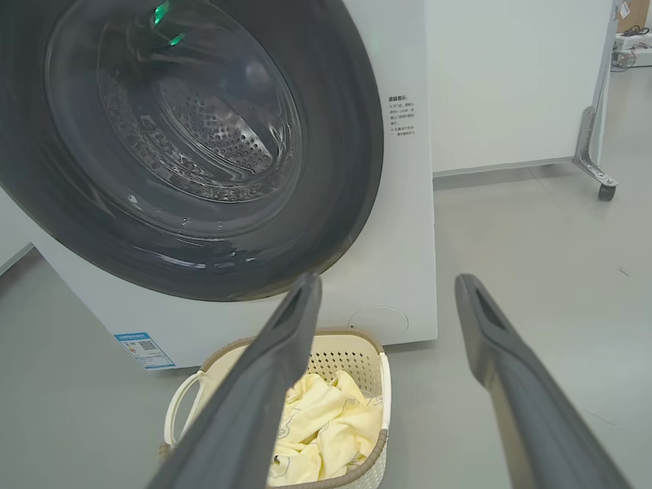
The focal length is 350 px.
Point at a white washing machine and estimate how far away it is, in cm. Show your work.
Pixel: (196, 130)
Opposite edges: (0, 184), (431, 184)
Size in the image = 431 - 0 = 431 px
Physical size ≈ 50.9 cm
Depth = focal length · physical size / size in the image = 350 · 50.9 / 431 = 41.3 cm
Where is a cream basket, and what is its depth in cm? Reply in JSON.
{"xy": [345, 350], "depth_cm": 54.0}
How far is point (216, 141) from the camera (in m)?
0.432
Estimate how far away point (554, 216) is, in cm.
95.2
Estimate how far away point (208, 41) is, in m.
0.354
